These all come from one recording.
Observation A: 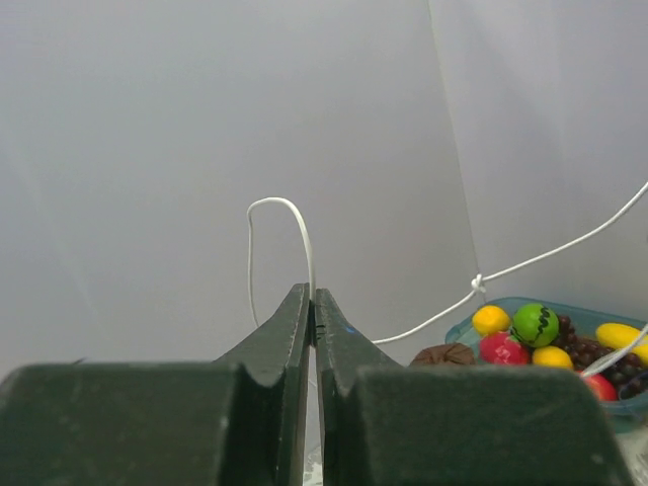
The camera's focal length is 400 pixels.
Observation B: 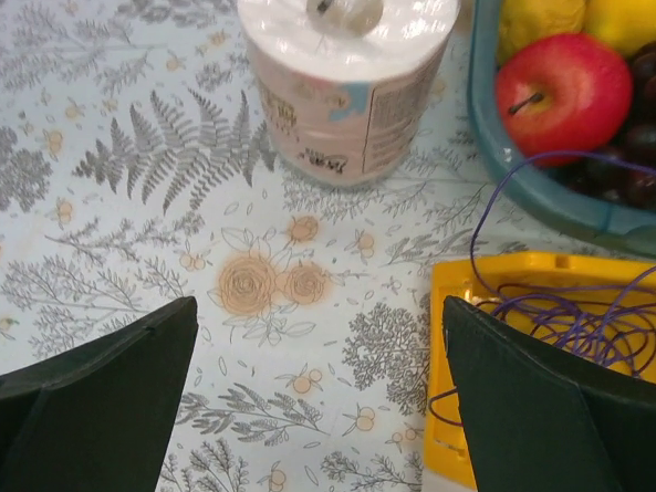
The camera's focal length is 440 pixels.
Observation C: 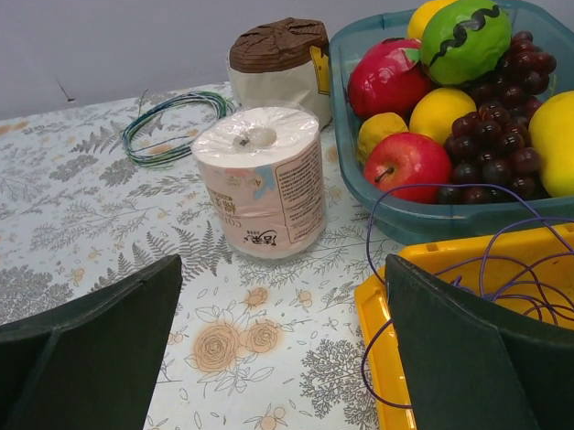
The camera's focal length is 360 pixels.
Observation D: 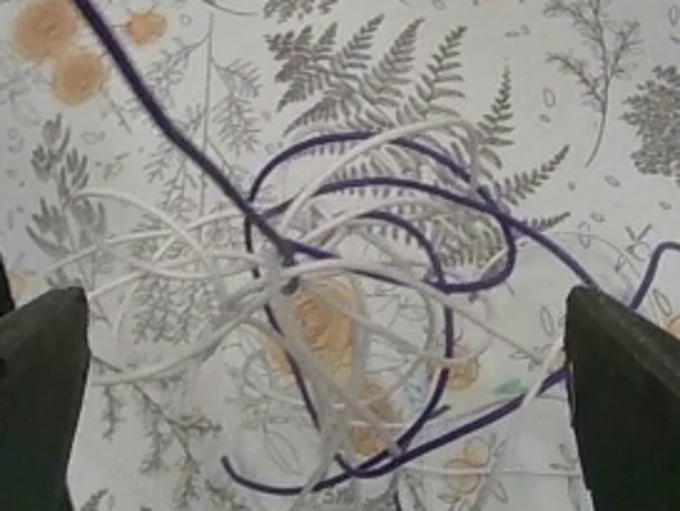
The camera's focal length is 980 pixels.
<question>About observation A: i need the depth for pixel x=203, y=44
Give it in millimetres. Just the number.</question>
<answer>638</answer>
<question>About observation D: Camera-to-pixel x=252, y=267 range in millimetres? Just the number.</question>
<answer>396</answer>
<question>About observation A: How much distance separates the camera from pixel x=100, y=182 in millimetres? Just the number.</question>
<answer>583</answer>
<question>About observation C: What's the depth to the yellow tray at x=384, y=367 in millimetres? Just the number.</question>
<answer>236</answer>
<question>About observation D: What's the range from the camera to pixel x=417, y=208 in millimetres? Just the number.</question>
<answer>385</answer>
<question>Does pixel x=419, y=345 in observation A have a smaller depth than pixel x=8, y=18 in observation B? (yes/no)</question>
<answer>no</answer>
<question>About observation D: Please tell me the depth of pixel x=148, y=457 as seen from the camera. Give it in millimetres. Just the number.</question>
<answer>380</answer>
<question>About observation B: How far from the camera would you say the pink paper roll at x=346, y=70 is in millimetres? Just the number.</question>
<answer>206</answer>
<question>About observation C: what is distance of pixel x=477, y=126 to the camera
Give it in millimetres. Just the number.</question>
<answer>306</answer>
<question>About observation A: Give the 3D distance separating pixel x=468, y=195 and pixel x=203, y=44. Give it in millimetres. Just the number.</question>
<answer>678</answer>
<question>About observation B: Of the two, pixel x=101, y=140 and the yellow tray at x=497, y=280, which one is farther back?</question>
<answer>pixel x=101, y=140</answer>
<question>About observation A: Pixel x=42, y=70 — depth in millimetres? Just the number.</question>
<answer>536</answer>
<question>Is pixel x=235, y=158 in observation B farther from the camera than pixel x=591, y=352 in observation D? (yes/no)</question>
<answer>yes</answer>
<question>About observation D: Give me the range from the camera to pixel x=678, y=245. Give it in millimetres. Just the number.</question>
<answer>351</answer>
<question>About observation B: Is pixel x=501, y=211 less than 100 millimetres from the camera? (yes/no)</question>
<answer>no</answer>
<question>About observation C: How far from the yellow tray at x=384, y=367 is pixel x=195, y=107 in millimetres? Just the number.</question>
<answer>492</answer>
